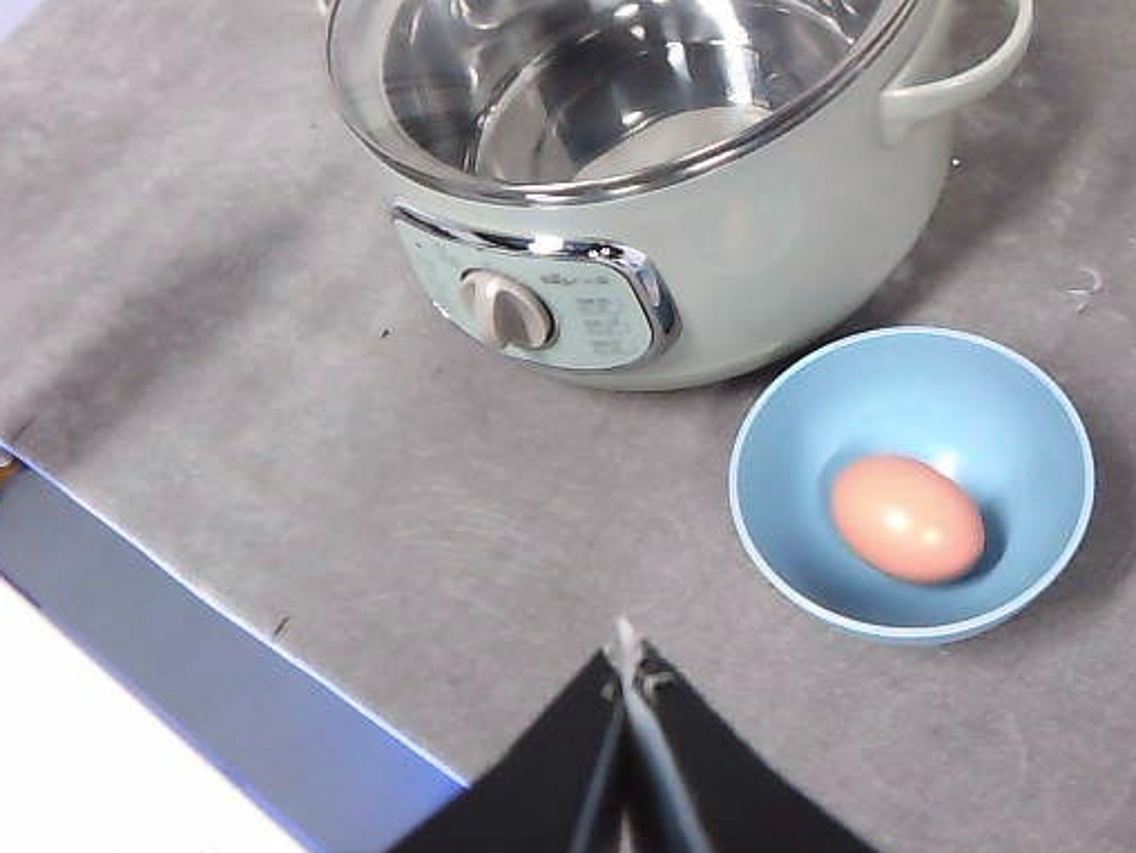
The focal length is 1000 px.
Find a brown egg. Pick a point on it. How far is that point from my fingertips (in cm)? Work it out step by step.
Where the fingertips would meet: pixel (628, 671), depth ≈ 13.4 cm
Brown egg: pixel (911, 519), depth ≈ 35.7 cm
Forward = object depth - fingertip depth = 35.7 - 13.4 = 22.3 cm
Right of the fingertips ≈ 10.0 cm
Down from the fingertips ≈ -1.1 cm
Distance = sqrt(forward^2 + right^2 + down^2) = sqrt(22.3^2 + 10.0^2 + (-1.1)^2) = 24.5 cm
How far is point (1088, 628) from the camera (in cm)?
36.0
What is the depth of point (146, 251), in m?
0.589
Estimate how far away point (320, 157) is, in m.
0.592
